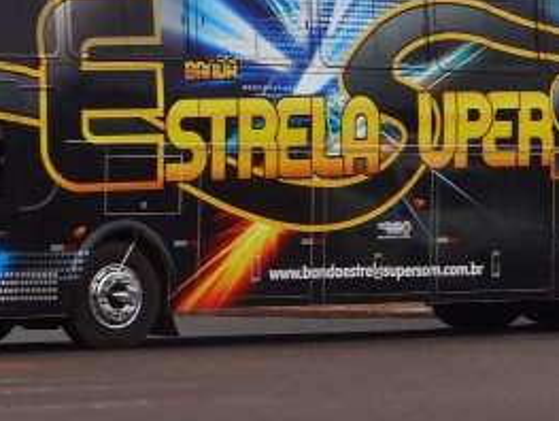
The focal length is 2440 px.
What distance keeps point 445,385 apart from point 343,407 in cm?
206

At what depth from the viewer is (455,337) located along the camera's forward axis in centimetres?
2686

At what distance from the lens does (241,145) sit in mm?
24334

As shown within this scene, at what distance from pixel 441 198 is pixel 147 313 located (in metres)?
3.83

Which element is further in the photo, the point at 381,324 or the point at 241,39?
the point at 381,324

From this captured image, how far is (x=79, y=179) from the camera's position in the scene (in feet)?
76.0

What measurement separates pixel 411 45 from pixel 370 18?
55 cm

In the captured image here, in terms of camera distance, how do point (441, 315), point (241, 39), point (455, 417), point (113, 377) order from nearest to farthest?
point (455, 417) → point (113, 377) → point (241, 39) → point (441, 315)

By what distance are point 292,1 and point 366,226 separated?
2475 millimetres

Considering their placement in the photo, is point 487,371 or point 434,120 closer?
point 487,371

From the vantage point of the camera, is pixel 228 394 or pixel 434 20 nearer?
pixel 228 394

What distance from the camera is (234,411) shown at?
17.6 metres

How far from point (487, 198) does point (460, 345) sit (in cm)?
195

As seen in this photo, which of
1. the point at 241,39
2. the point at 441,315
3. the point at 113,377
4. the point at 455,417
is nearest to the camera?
the point at 455,417

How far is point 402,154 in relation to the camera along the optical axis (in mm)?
25479

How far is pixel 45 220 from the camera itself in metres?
23.0

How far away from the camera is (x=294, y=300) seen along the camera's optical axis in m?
24.7

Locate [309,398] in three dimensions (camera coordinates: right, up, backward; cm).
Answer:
(23, -143, -1861)

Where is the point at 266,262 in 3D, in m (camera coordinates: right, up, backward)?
(-0.13, -0.52, -24.59)

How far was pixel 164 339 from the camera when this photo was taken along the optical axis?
85.4 feet

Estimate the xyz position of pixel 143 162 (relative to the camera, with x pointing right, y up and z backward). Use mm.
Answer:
(-1315, 462, -23587)

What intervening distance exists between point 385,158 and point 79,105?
3.77m

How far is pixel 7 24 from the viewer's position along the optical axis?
22625 millimetres
